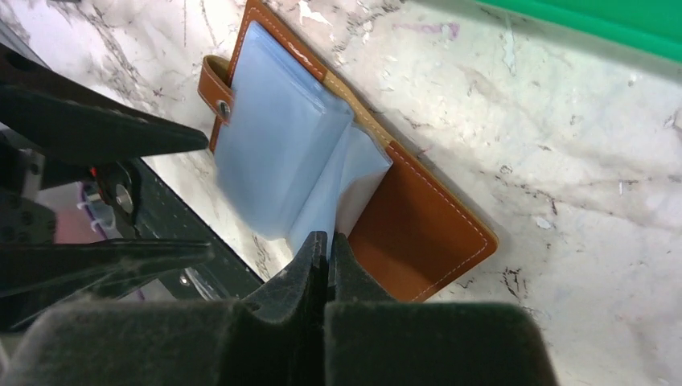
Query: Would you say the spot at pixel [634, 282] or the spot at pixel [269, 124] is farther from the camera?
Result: spot at pixel [269, 124]
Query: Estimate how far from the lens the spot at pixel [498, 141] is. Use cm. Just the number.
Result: 12.6
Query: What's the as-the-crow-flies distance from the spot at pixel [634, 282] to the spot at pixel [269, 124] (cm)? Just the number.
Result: 15.7
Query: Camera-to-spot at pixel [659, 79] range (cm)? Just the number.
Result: 9.6
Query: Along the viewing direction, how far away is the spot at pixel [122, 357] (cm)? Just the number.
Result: 3.0
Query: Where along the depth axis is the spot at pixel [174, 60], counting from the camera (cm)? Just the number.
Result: 22.9
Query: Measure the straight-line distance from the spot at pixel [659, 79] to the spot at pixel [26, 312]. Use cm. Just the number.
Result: 23.2
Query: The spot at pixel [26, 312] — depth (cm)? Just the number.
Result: 13.8
